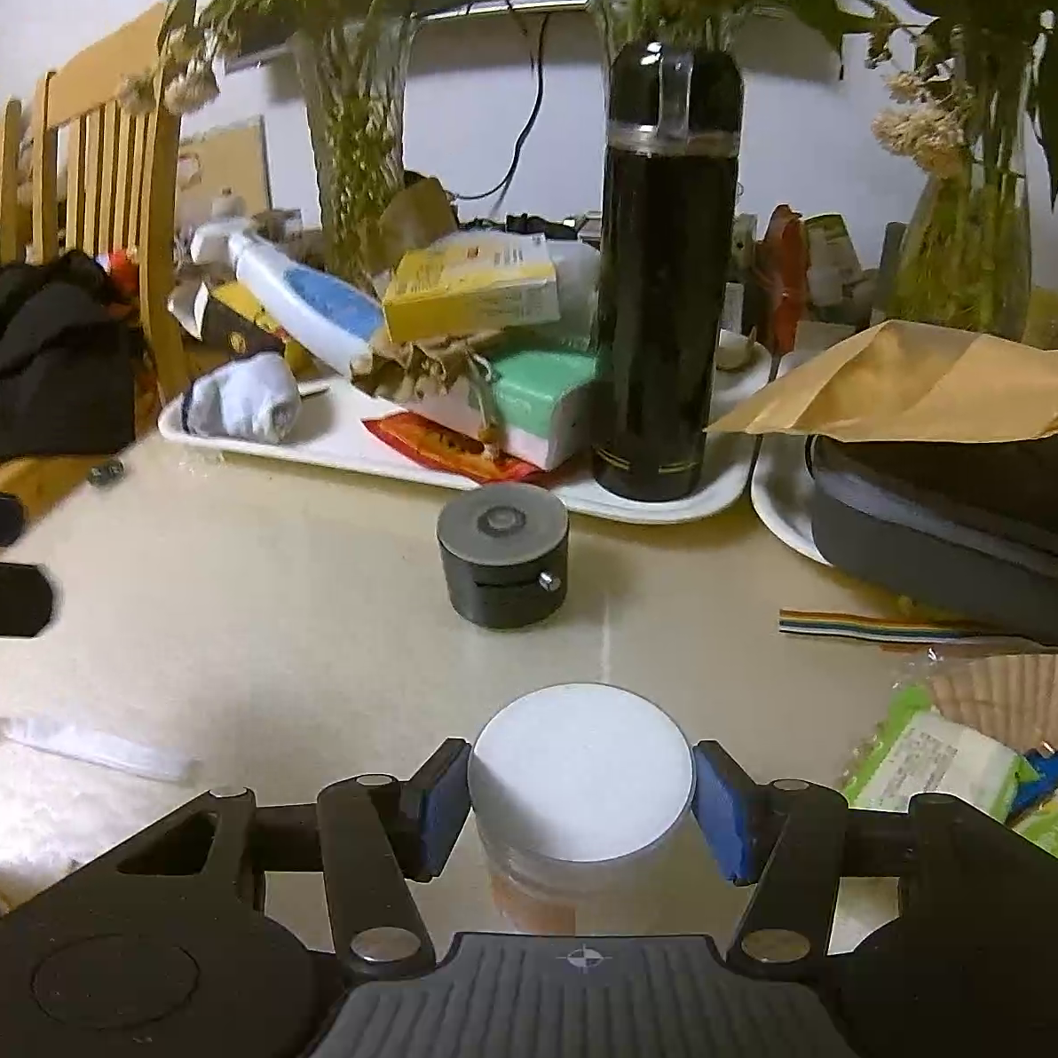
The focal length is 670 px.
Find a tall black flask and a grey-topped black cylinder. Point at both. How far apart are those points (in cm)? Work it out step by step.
Tall black flask: at (677, 101), depth ~ 21.9 cm
Grey-topped black cylinder: at (500, 534), depth ~ 28.4 cm
Gap in the image plane ~ 19.5 cm
Depth gap = 28.4 - 21.9 = 6.5 cm
Distance = sqrt(gap in the image plane**2 + depth gap**2) = sqrt(19.5**2 + 6.5**2) = 20.6 cm
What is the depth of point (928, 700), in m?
0.23
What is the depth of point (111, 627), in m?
0.29
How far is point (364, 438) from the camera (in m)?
0.41
